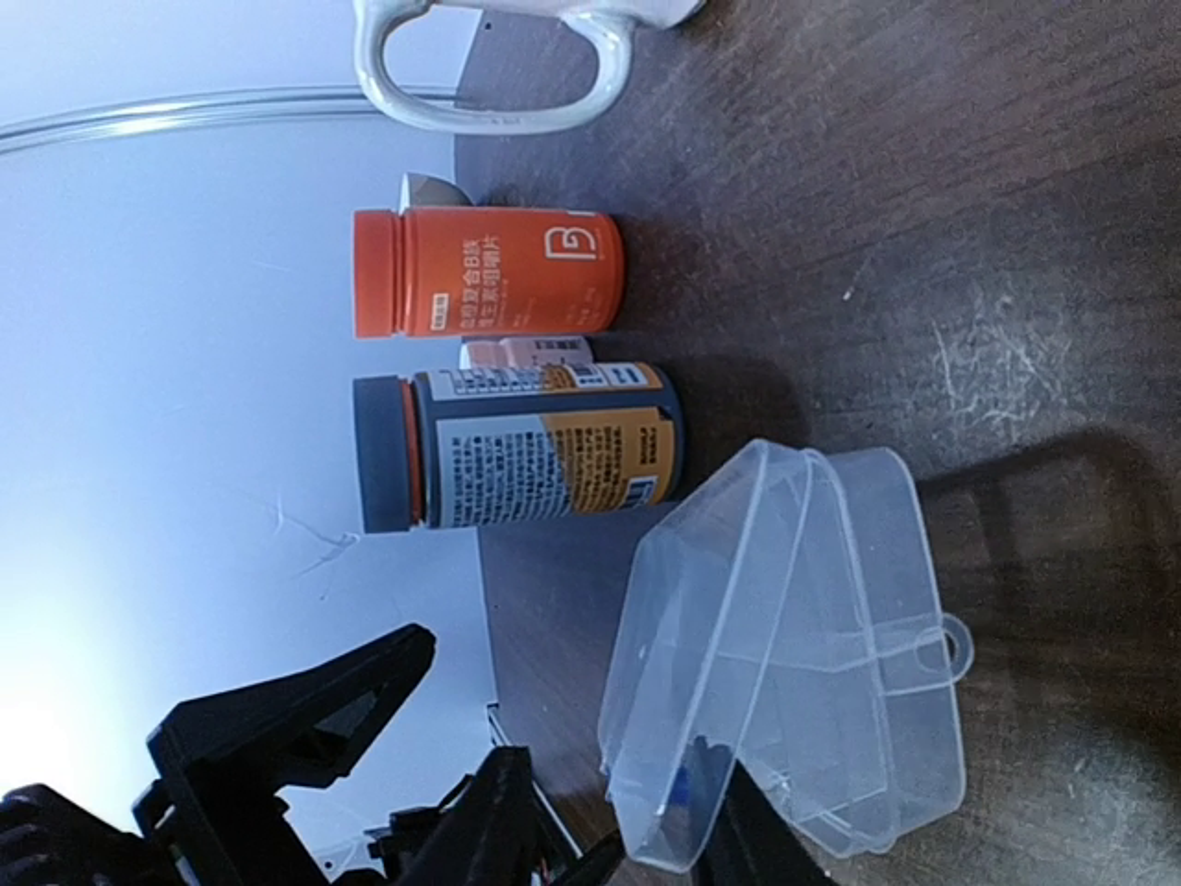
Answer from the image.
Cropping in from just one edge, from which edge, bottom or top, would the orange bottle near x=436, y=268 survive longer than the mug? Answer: top
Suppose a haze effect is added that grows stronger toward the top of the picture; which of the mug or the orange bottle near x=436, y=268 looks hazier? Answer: the mug
